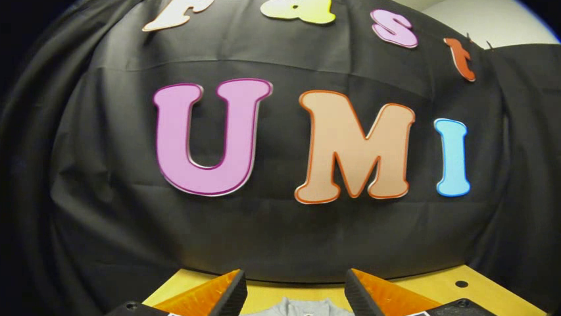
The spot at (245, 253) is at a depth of 54.4 centimetres.
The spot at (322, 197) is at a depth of 54.4 centimetres.
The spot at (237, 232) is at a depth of 53.4 centimetres.
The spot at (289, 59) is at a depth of 53.9 centimetres.
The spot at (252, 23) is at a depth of 54.0 centimetres.
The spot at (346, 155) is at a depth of 54.5 centimetres.
